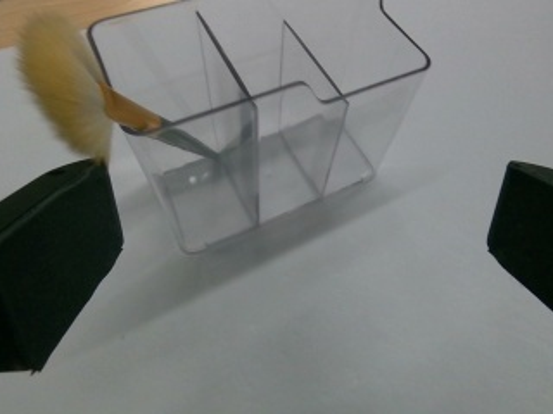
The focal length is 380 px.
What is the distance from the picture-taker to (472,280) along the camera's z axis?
20.4 centimetres

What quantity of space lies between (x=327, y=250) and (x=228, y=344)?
0.235ft

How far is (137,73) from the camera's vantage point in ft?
0.542

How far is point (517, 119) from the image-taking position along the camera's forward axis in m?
0.262

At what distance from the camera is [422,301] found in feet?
0.647

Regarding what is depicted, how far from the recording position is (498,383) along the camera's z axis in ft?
0.585

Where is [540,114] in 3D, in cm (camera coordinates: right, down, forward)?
(19.0, -6.7, 26.5)

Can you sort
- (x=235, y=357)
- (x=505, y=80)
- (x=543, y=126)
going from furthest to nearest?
(x=505, y=80) > (x=543, y=126) > (x=235, y=357)

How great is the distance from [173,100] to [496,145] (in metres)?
0.210

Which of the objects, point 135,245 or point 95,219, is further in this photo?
point 135,245

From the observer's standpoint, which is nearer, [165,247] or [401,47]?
[401,47]

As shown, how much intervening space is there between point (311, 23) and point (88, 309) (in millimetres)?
182

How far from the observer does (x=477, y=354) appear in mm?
185

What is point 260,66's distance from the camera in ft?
0.638

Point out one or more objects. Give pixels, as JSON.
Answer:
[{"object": "brush", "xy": [76, 85]}, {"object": "clear organizer", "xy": [289, 130]}]

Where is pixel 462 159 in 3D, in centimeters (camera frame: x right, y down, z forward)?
(12.2, -3.1, 24.3)

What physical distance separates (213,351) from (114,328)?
5.0 centimetres

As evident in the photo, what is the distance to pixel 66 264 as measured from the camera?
0.231ft
